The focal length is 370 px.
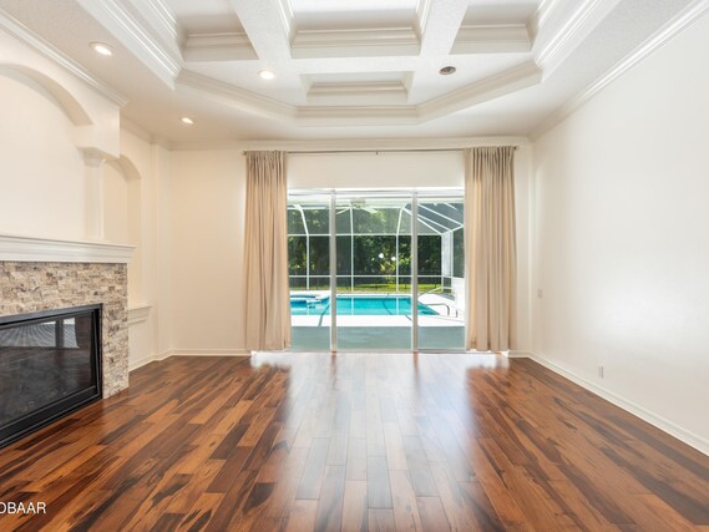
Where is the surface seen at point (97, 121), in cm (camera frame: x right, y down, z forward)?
(-228, -128, 324)

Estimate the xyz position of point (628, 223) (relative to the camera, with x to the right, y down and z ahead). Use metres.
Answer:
(2.25, -0.35, 3.11)

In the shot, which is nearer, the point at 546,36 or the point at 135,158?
the point at 546,36

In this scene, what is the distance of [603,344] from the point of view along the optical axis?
3.46 metres

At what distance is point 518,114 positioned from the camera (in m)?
4.14

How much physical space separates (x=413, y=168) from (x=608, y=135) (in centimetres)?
218

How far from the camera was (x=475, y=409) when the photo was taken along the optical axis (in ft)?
10.2

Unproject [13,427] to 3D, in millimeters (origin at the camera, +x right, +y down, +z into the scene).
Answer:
(-2321, 1100, 2474)

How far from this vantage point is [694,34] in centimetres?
248

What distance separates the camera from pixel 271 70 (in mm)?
3401

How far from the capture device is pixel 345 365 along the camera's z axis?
4.39m

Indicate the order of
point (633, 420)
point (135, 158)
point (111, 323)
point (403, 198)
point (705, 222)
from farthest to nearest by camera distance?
point (403, 198), point (135, 158), point (111, 323), point (633, 420), point (705, 222)

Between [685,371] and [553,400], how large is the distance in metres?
1.01

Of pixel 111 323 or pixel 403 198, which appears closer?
pixel 111 323

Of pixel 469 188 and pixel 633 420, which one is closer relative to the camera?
pixel 633 420

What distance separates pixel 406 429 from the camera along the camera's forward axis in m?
2.72

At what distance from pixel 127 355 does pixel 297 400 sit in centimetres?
182

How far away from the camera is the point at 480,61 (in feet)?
11.0

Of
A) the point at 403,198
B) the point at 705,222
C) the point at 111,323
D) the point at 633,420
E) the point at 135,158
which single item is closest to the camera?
the point at 705,222

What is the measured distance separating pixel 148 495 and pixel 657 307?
11.7ft

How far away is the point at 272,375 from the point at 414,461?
2146 mm

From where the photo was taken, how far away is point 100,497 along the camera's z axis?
74.5 inches

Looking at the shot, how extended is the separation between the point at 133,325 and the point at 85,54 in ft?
9.09
